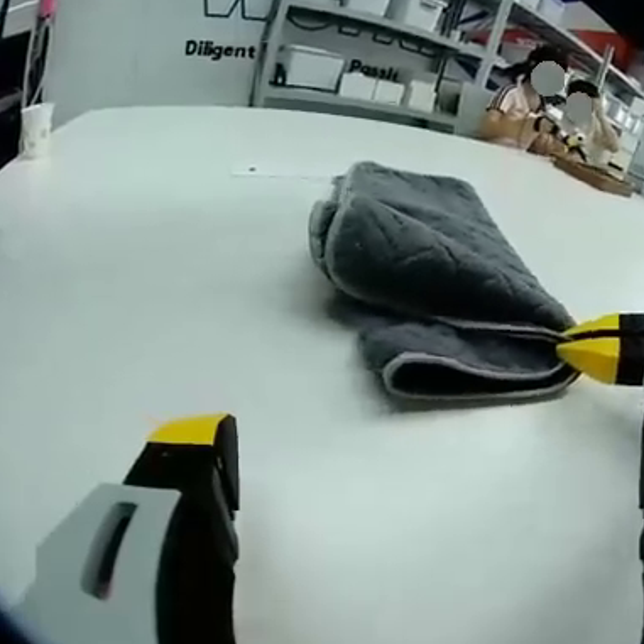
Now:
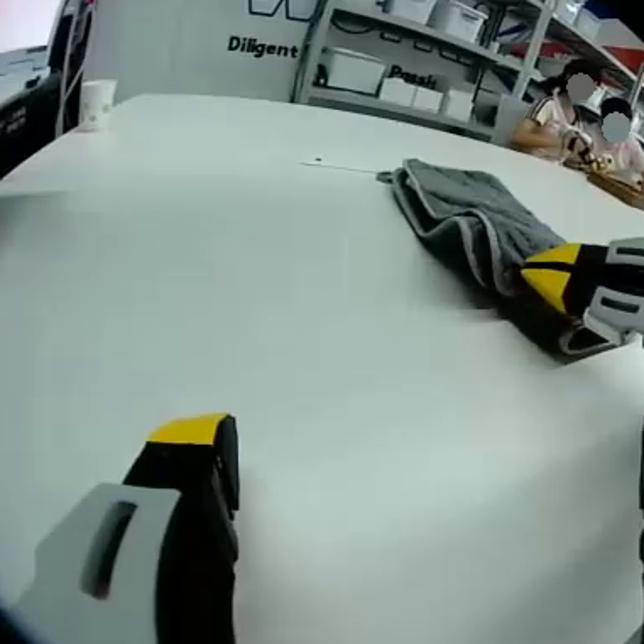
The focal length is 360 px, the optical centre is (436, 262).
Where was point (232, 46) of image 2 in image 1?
[189, 50]
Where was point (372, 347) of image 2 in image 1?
[280, 409]
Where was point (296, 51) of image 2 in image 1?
[254, 51]
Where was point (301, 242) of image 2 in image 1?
[215, 276]
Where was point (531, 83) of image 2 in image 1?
[494, 70]
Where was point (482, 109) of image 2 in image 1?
[445, 98]
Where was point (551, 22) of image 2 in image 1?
[514, 8]
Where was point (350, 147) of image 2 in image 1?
[293, 152]
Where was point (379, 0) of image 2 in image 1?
out of view
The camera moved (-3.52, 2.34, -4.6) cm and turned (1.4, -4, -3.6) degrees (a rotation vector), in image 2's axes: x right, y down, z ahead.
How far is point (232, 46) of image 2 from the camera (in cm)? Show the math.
In image 1: (189, 50)
Lens distortion: too large to triangulate
Depth by eye ≈ 187.1 cm
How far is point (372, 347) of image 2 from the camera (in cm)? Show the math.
In image 1: (280, 409)
Lens distortion: too large to triangulate
Depth by eye ≈ 21.1 cm
